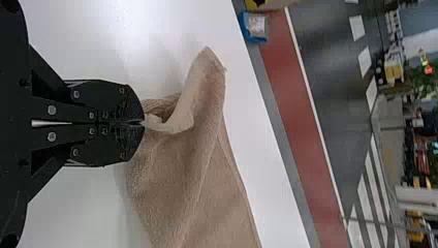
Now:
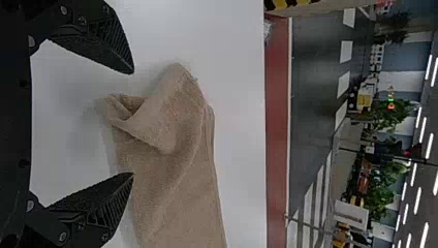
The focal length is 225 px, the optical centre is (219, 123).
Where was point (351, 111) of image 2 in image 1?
[382, 86]
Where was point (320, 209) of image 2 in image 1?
[380, 201]
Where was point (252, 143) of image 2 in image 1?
[252, 135]
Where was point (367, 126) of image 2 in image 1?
[406, 98]
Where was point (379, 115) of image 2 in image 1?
[417, 82]
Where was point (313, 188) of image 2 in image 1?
[365, 180]
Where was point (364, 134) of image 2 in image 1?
[405, 108]
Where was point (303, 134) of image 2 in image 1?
[335, 124]
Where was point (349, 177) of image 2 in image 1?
[403, 158]
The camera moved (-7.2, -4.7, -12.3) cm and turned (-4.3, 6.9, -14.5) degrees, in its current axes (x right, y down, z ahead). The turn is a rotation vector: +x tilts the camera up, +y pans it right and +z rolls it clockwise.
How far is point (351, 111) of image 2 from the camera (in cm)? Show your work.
In image 1: (382, 86)
Lens distortion: small
Corrected for the turn = (382, 86) rotated by (4.3, -6.9, 14.5) degrees = (351, 108)
Shift in y = 108 - 111 = -3 px, too small to triangulate
Depth by eye ≈ 780.8 cm
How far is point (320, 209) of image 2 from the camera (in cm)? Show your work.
In image 1: (380, 201)
Lens distortion: small
Corrected for the turn = (380, 201) rotated by (4.3, -6.9, 14.5) degrees = (319, 209)
Shift in x = 319 - 320 = -1 px, too small to triangulate
Depth by eye ≈ 574.9 cm
